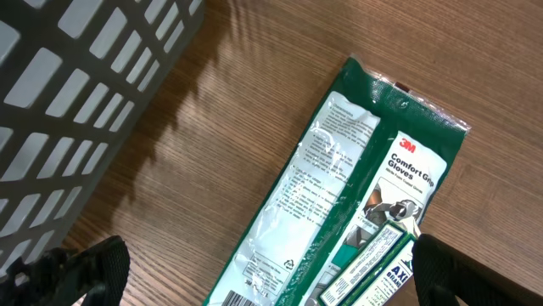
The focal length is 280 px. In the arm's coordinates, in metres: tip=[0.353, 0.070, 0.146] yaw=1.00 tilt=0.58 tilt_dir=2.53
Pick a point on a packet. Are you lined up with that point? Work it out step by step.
Packet: pixel (291, 241)
Where the gripper would land: (266, 213)
Offset right in the picture: about 0.022 m
Offset up in the picture: about -0.023 m
Picture right, in the arm's axes = (cos(yaw), sin(yaw)) = (cos(1.00), sin(1.00)) = (0.540, 0.841)
Picture up, in the arm's axes = (-sin(yaw), cos(yaw)) = (-0.841, 0.540)
Move = offset right * picture right + offset up * picture up = 0.022 * (0.540, 0.841) + (-0.023) * (-0.841, 0.540) = (0.031, 0.006) m
Goal = tip + move = (0.353, 0.070) + (0.031, 0.006) = (0.384, 0.076) m
Length of the move = sqrt(0.031^2 + 0.006^2) = 0.032 m
Lined up (within 0.02 m)? 0.032 >= 0.02, so no
